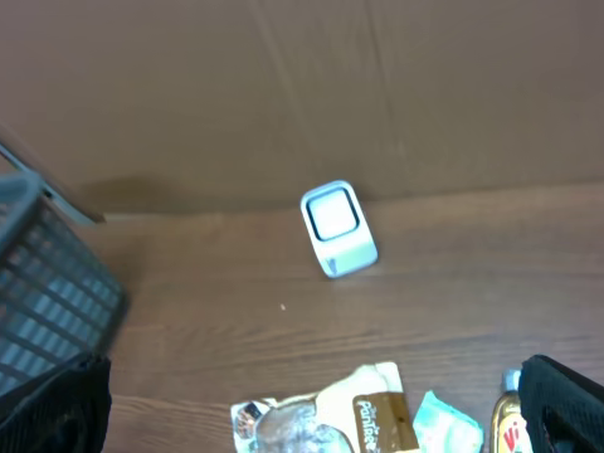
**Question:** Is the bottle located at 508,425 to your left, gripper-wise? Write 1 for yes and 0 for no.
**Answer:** 0

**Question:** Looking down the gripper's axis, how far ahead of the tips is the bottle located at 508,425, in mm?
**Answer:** 226 mm

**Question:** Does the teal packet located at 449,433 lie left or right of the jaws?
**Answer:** Right

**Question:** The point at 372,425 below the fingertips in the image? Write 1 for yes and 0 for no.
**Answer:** 1

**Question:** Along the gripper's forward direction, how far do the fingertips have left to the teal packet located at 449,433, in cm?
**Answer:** 23.9 cm

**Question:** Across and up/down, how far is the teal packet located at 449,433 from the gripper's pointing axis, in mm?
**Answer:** 135 mm to the right / 321 mm down

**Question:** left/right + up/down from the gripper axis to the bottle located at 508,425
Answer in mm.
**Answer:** 190 mm to the right / 293 mm down

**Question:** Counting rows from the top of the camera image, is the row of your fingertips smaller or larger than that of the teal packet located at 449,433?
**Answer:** Smaller

